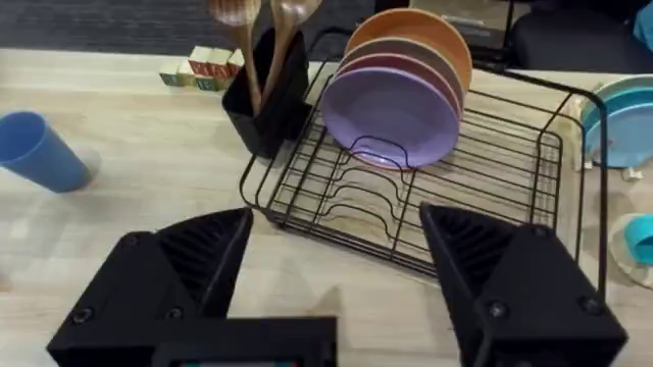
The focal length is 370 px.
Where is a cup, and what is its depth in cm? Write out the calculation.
Position in the image: (39, 152)
Edge pixels: (31, 180), (55, 131)
Size in the image = √((55 - 31)² + (180 - 131)²) = 55 px
True size ≈ 7.3 cm
Depth = focal length × true size / size in the image = 370 × 7.3 / 55 = 49.1 cm
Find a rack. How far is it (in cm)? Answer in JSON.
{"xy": [430, 194], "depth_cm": 52.8}
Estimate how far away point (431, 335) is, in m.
0.444
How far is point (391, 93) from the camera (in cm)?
45.1
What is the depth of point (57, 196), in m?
0.529
